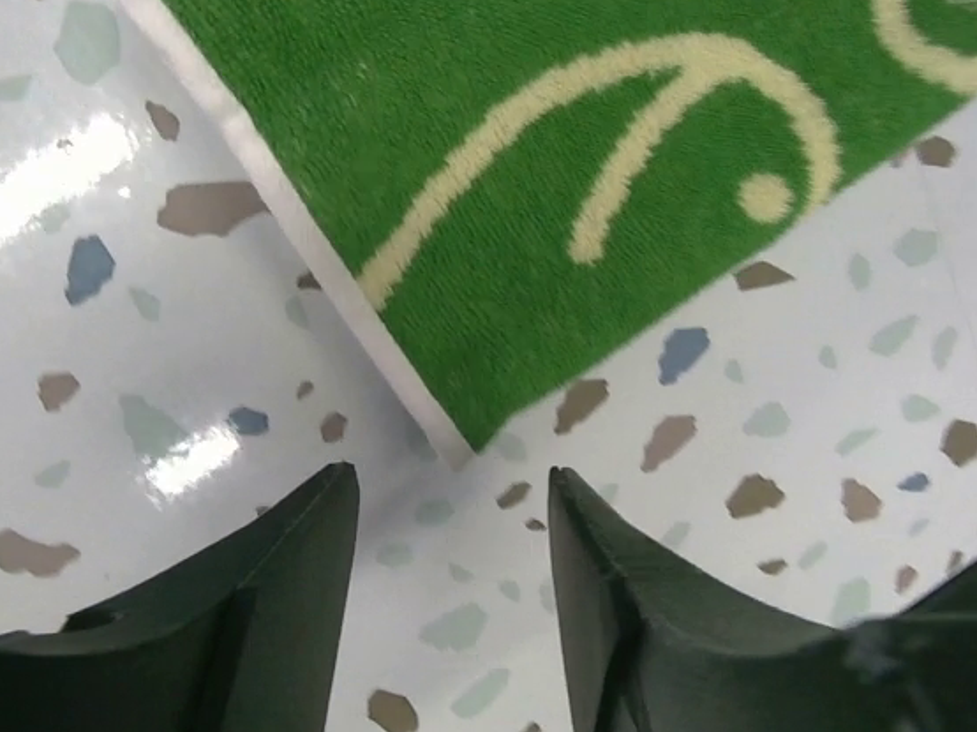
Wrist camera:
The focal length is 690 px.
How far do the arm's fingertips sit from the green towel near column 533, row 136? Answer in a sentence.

The distance separating the green towel from the fingertips is 76 millimeters.

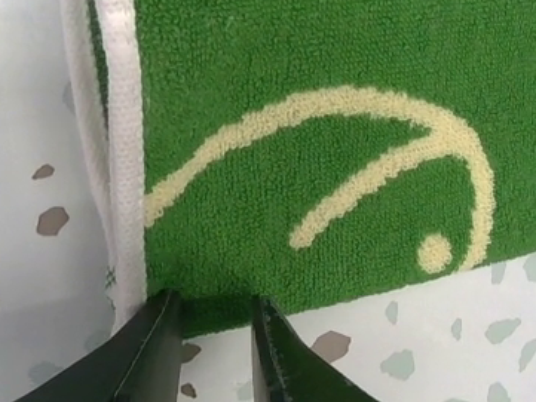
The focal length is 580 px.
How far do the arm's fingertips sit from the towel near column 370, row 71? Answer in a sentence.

The distance separating the towel from the fingertips is 72 millimeters.

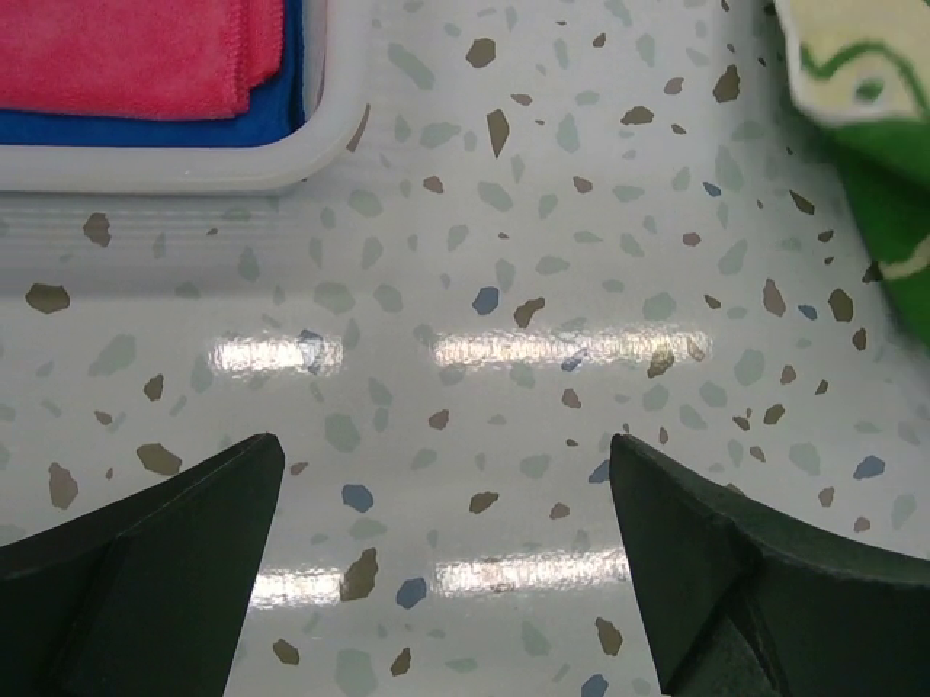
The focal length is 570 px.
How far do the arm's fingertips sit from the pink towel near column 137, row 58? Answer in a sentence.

The distance separating the pink towel near column 137, row 58 from the fingertips is 227 millimeters.

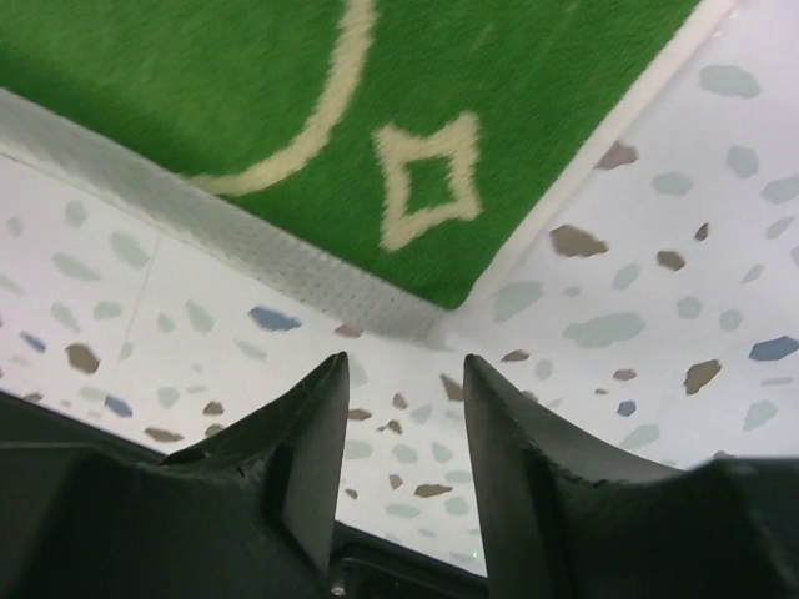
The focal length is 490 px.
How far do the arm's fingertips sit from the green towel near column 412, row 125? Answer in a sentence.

The distance separating the green towel from the fingertips is 69 millimeters.

